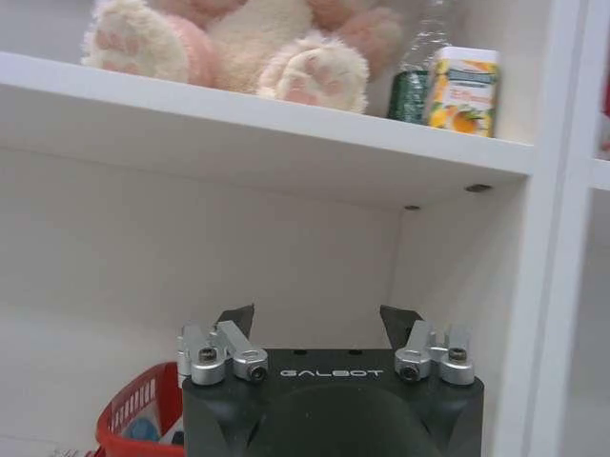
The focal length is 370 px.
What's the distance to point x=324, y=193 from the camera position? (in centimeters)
Roughly 40.5 cm
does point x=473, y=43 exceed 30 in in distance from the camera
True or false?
False
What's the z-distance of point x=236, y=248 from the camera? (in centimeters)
Roughly 44.7 cm
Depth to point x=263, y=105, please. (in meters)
Roughly 0.209 m
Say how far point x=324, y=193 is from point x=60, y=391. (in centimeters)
Roughly 38.2 cm
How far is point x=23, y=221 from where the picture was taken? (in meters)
Roughly 0.435 m
